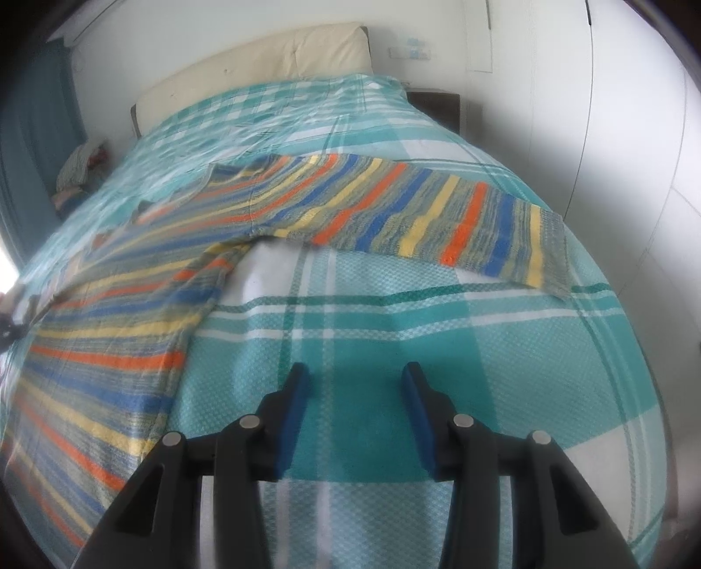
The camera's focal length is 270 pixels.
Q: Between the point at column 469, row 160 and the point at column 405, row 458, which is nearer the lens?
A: the point at column 405, row 458
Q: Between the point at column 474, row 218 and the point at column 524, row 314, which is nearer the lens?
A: the point at column 524, row 314
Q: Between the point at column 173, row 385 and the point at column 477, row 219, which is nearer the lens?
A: the point at column 173, row 385
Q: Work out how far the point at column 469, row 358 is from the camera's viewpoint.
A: 12.0 cm
